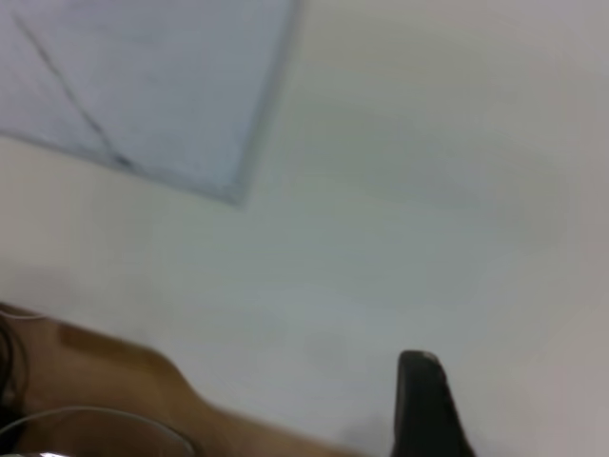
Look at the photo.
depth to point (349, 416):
43 centimetres.
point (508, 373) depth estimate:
43 centimetres.
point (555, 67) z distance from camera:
50 centimetres.
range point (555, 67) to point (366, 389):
32 centimetres.
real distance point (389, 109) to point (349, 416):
25 centimetres.
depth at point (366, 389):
43 centimetres.
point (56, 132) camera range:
50 centimetres.
